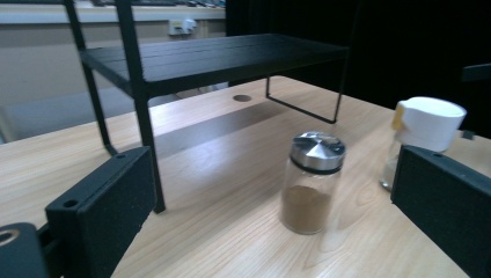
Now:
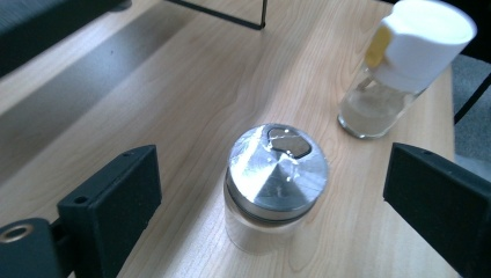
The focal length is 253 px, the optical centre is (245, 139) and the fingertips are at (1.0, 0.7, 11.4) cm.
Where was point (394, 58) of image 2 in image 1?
[409, 124]
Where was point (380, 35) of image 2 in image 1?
[399, 109]
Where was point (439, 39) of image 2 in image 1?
[439, 113]
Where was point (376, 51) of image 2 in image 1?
[397, 119]
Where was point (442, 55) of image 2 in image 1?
[444, 122]
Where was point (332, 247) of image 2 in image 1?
[355, 248]
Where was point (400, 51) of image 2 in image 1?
[412, 119]
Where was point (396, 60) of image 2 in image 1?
[411, 125]
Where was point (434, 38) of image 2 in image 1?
[435, 113]
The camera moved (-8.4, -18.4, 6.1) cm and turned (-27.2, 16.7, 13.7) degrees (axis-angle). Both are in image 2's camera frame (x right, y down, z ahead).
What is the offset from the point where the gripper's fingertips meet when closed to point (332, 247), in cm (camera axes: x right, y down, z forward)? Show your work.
Match in image 1: (355, 248)
Lens distortion: small
Corrected for the turn = (355, 248) rotated by (27.2, -16.7, -13.7) degrees = (277, 102)
Parallax in y = 102 - 247 = -145 px
Pixels from centre = 102 - 139 = -37 px
Depth = (focal length * move down - pixels from centre * move ahead) / parallax = (253 * (-18.4) - (-37) * 6.1) / (-145) = (-4655.2 - (-225.7)) / (-145) = -4429.5 / (-145) = 30.5 cm
Right of the camera ~ 10.7 cm
Down from the camera ~ 13.2 cm
Offset = (right, down, depth) - fingertips = (10.7, 13.2, 30.5) - (1.0, 0.7, 11.4) = (9.7, 12.5, 19.1) cm
Would closing now pinch that exact spot? no
